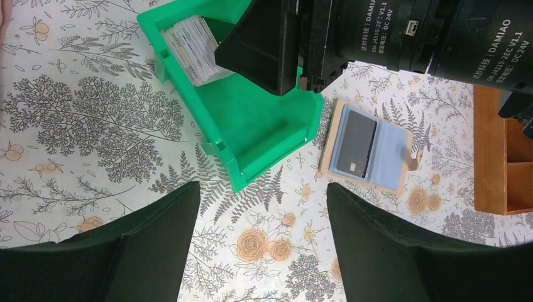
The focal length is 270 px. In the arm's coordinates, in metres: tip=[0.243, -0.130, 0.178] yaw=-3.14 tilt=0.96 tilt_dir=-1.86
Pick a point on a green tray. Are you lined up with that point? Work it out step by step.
Green tray: pixel (256, 125)
Going straight down, the gripper lands at: (207, 173)
Gap right in the image ≈ 0.057 m
Gap up in the image ≈ 0.058 m
Image right, in the arm's axes = (cos(yaw), sin(yaw)) = (cos(-3.14), sin(-3.14)) = (-1.000, -0.002)
Image up, in the arm's axes = (-sin(yaw), cos(yaw)) = (0.002, -1.000)
Move = gap right × image right + gap up × image up = 0.057 × (-1.000, -0.002) + 0.058 × (0.002, -1.000) = (-0.057, -0.058) m
Target = tip + move = (0.243, -0.130) + (-0.057, -0.058) = (0.186, -0.188) m
Length of the move = √((-0.057)² + (-0.058)²) = 0.081 m
Lined up (within 0.02 m)? 0.081 ≥ 0.02, so no
